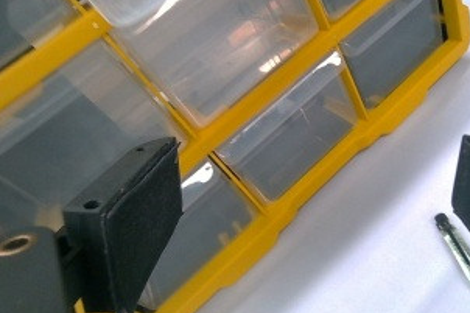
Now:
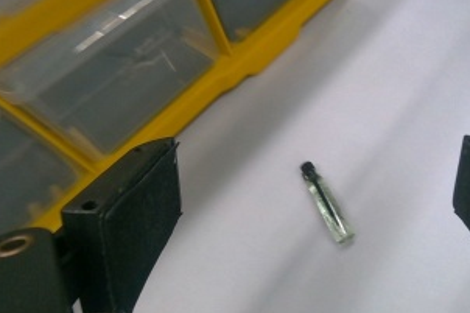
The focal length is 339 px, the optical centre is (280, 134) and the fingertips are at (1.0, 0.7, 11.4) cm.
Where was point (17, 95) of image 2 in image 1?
[230, 160]
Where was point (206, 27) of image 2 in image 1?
[348, 98]
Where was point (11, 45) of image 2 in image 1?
[231, 128]
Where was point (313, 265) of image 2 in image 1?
[451, 307]
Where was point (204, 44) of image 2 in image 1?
[346, 112]
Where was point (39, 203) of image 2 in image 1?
[227, 234]
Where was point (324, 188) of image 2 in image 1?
[458, 238]
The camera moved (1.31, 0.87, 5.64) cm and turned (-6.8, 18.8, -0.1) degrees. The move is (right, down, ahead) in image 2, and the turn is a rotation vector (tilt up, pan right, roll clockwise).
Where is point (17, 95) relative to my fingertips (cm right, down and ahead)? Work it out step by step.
In image 1: (230, 160)
Lens distortion: small
Corrected for the turn = (230, 160) rotated by (6.8, -18.8, 0.1) degrees = (106, 120)
Disparity in x = 106 − 17 = 89 px
Pixels from centre = 106 − 280 = -174 px
Depth = (focal length × move right − pixels from centre × move ahead) / disparity = (339 × 1.31 − (-174) × 5.64) / 89 = (444.09 − (-981.36)) / 89 = 1425.45 / 89 = 16.0 cm
Right of the camera ≈ -12.6 cm
Down from the camera ≈ -1.8 cm
From the fingertips = (right, down, depth) − fingertips = (-12.6, -1.8, 16.0) − (1.0, 0.7, 11.4) = (-13.6, -2.5, 4.6) cm
Between the fingers? no
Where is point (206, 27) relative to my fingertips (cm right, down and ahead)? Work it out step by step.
In image 1: (348, 98)
Lens distortion: small
Corrected for the turn = (348, 98) rotated by (6.8, -18.8, 0.1) degrees = (236, 57)
Disparity in x = 236 − 206 = 30 px
Pixels from centre = 236 − 280 = -44 px
Depth = (focal length × move right − pixels from centre × move ahead) / disparity = (339 × 1.31 − (-44) × 5.64) / 30 = (444.09 − (-248.16)) / 30 = 692.25 / 30 = 23.1 cm
Right of the camera = (x − centre x) × depth / focal length = (206 − 280) × 23.1 / 339 = -5.0 cm
Down from the camera = (y − centre y) × depth / focal length = (27 − 134) × 23.1 / 339 = -7.3 cm
From the fingertips = (right, down, depth) − fingertips = (-5.0, -7.3, 23.1) − (1.0, 0.7, 11.4) = (-6.0, -8.0, 11.7) cm
Between the fingers? no
